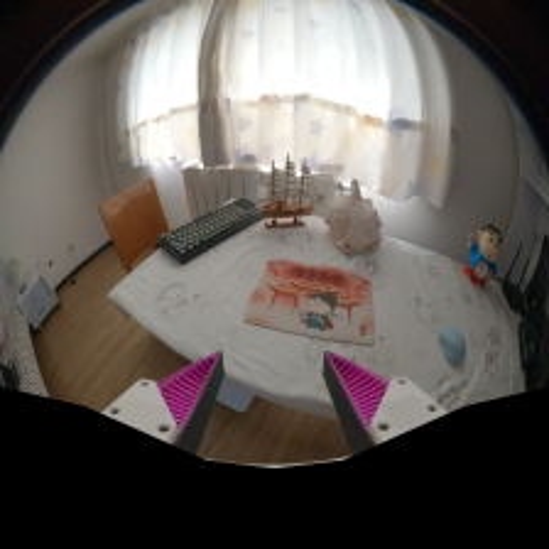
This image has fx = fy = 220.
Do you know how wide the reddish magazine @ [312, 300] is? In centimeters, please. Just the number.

26.2

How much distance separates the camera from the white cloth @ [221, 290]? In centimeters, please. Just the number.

46.0

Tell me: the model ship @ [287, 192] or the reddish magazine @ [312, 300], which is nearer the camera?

reddish magazine

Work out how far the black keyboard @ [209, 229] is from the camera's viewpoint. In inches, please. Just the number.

23.1

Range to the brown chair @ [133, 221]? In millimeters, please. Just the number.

861

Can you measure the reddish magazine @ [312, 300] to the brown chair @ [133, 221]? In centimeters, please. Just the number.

92.9

